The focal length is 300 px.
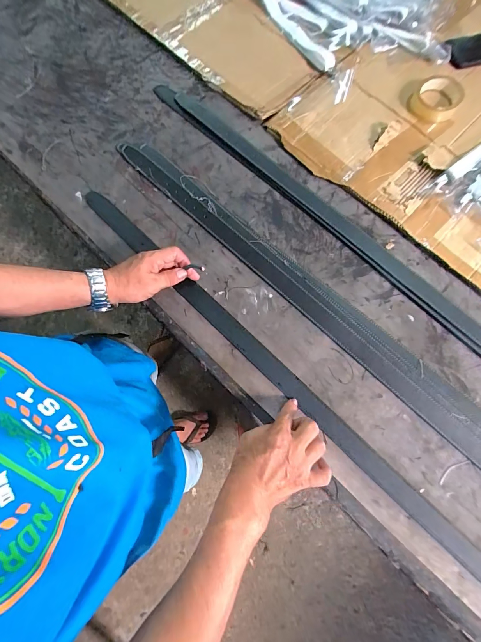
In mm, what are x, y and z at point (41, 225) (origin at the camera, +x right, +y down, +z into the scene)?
(-928, -445, 1399)

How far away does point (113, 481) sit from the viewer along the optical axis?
0.928ft

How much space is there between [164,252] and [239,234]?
0.15 metres

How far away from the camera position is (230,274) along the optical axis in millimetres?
523

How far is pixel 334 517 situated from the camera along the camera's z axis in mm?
1099

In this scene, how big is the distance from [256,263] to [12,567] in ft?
1.49

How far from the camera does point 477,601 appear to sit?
0.39m

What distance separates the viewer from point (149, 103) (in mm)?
614

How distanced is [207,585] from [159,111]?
0.77 m

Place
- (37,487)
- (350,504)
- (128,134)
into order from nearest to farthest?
1. (37,487)
2. (350,504)
3. (128,134)

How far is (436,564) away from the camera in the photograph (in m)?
0.40

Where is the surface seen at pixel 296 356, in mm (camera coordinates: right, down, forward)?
(89, 57, 482)

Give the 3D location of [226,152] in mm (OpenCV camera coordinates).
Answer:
(-28, -332, 590)

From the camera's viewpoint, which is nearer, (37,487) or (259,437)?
(37,487)

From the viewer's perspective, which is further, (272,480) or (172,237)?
(172,237)

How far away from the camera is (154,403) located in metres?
0.48

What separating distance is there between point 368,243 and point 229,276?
0.26 m

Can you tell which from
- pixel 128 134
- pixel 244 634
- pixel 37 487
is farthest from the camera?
pixel 244 634

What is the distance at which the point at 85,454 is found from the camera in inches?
9.84

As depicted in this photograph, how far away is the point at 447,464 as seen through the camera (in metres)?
0.44

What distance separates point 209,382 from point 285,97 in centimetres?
96.1

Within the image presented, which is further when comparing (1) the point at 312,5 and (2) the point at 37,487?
(1) the point at 312,5

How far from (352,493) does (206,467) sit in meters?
0.84
